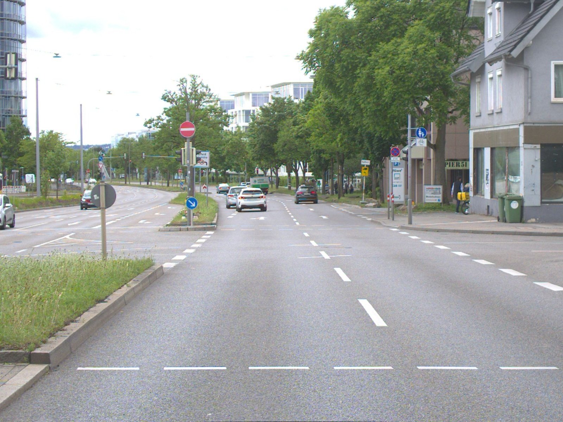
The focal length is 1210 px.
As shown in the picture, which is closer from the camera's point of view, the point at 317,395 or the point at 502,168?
the point at 317,395

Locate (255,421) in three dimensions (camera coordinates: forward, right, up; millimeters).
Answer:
(7873, -167, -1365)

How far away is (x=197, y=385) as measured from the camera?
9301 millimetres

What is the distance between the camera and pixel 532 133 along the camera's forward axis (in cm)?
4365

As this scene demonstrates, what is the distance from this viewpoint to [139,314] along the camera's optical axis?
14057 mm

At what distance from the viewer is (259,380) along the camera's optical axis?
9.55m

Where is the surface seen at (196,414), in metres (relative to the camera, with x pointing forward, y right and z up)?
(8.16, -0.57, -1.36)

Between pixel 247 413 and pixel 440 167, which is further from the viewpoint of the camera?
pixel 440 167

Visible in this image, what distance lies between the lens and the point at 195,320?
44.1 feet

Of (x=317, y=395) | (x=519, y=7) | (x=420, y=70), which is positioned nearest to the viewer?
(x=317, y=395)

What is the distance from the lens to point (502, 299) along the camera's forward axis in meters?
16.6

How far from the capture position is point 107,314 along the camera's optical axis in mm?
12753

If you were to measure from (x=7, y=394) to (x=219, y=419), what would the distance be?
1.63 metres

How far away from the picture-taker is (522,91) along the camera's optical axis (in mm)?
45744

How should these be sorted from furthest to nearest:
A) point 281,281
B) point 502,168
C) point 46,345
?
point 502,168
point 281,281
point 46,345

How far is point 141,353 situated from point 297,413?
321 centimetres

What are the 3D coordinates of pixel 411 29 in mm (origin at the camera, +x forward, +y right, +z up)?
(60507, 6560, 9046)

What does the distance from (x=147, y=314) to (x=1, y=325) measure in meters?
3.36

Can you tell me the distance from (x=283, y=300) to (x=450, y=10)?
148 ft

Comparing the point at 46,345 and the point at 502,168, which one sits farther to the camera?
the point at 502,168

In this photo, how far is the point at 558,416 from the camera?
26.7 ft

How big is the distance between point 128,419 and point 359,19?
53.7 metres

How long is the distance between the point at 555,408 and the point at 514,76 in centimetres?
3986
